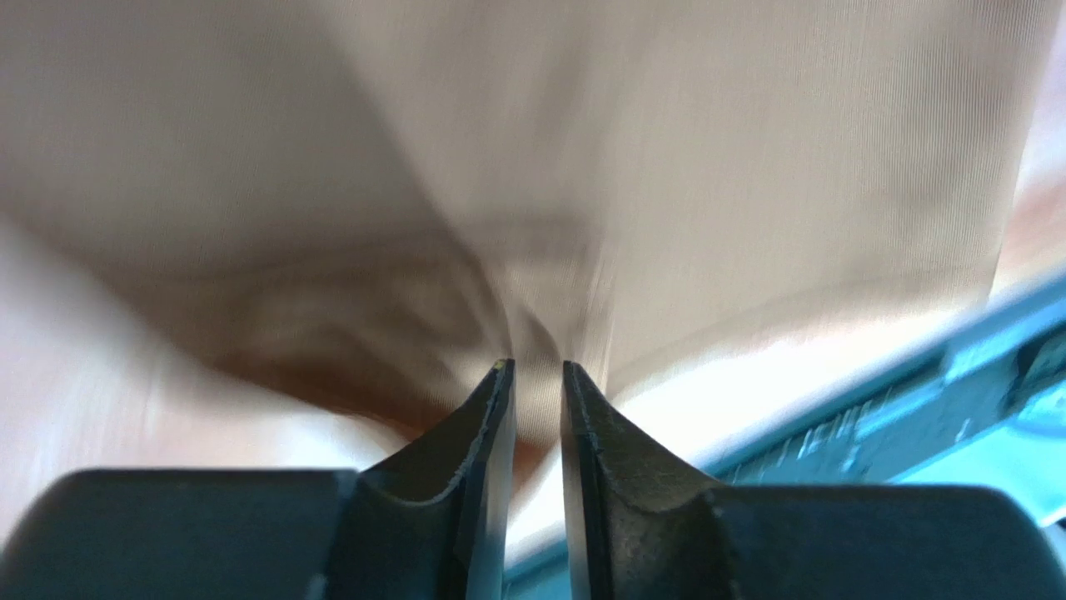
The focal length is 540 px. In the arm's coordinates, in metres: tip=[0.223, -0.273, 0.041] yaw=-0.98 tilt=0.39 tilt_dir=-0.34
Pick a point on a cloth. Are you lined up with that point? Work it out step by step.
Cloth: at (390, 190)
Going straight down, the gripper lands at: (508, 307)
Error right in the picture ≈ -0.030 m
Error up in the picture ≈ 0.045 m
Picture right, in the arm's axes = (cos(yaw), sin(yaw)) = (cos(-0.98), sin(-0.98)) = (0.557, -0.830)
Picture up, in the arm's axes = (-sin(yaw), cos(yaw)) = (0.830, 0.557)
Move = error right × picture right + error up × picture up = -0.030 × (0.557, -0.830) + 0.045 × (0.830, 0.557) = (0.021, 0.050) m
Goal = tip + move = (0.223, -0.273) + (0.021, 0.050) = (0.244, -0.223) m
Distance to move = √(0.021² + 0.050²) = 0.054 m
Lined up (within 0.02 m)? 0.054 ≥ 0.02, so no
